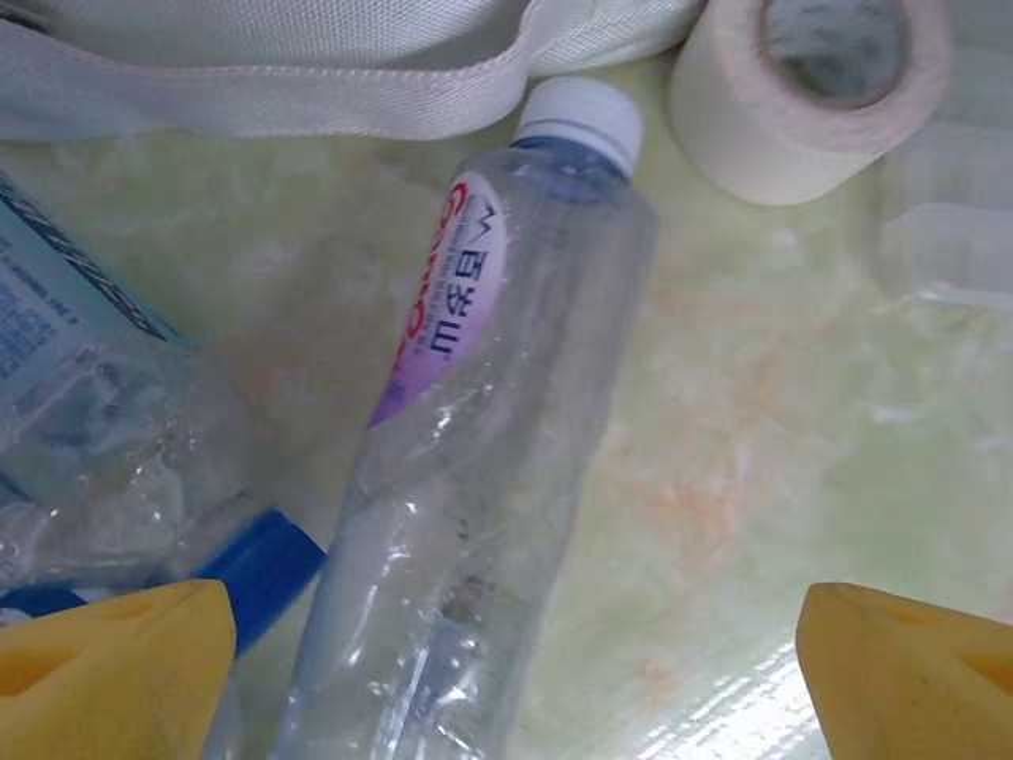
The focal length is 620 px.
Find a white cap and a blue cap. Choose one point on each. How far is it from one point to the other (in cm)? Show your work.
White cap: at (578, 110), depth: about 14.7 cm
Blue cap: at (273, 561), depth: about 13.5 cm
Difference in the image plane: about 12.4 cm
Depth difference = 14.7 - 13.5 = 1.2 cm
Total distance = sqrt(difference in the image plane^2 + depth difference^2) = sqrt(12.4^2 + 1.2^2) = 12.5 cm
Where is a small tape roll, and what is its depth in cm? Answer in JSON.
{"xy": [796, 91], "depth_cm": 16.2}
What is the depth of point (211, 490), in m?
0.136
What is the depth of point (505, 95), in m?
0.151
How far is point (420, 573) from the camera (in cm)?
12.5
